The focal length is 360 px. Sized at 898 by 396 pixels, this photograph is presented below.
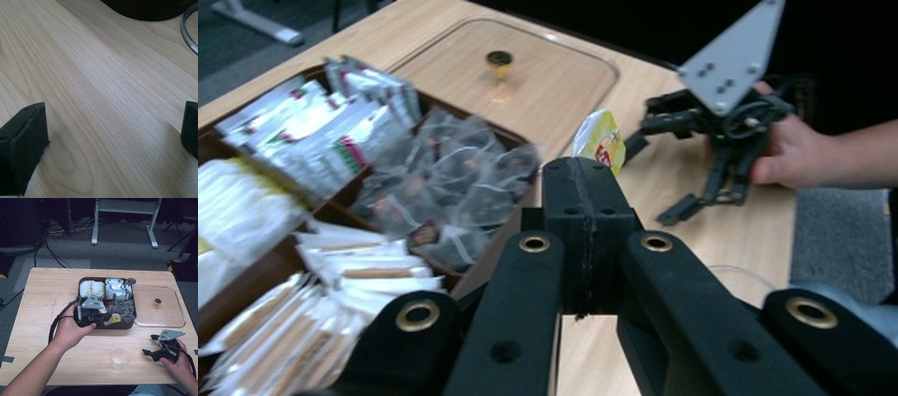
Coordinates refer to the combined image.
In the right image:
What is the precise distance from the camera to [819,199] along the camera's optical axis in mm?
1181

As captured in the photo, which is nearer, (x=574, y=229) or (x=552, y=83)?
(x=574, y=229)

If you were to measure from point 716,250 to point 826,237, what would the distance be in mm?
1047

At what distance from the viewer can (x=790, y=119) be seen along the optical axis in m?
0.307

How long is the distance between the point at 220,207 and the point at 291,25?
5.744ft

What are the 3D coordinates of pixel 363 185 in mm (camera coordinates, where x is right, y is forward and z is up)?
(-146, 282, 10)

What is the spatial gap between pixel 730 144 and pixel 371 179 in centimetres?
29.3

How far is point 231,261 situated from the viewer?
0.258m

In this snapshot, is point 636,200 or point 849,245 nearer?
point 636,200

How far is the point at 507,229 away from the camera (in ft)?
0.823

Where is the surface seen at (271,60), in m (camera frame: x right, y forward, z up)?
(-1.115, 1.431, 0.557)

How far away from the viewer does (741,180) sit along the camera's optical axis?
0.961 ft

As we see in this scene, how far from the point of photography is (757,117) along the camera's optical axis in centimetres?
27.0

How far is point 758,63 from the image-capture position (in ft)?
0.812

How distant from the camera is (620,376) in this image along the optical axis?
0.833 feet

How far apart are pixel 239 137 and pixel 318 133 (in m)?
0.063

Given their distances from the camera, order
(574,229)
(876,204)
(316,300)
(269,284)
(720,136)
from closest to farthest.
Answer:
1. (574,229)
2. (316,300)
3. (269,284)
4. (720,136)
5. (876,204)
